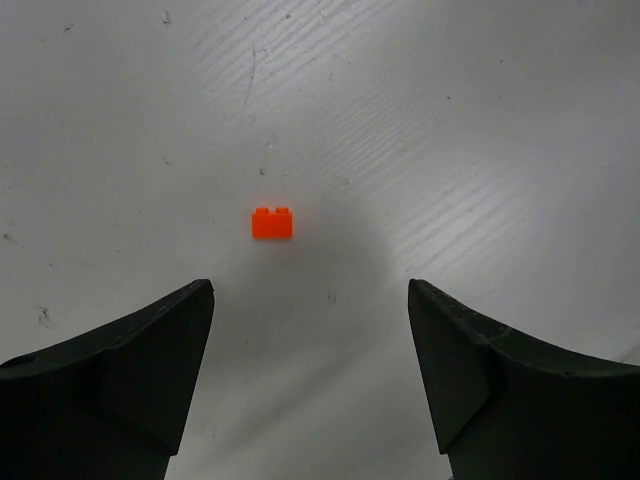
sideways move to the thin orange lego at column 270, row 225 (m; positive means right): -0.015
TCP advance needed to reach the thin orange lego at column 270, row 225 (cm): 2.3
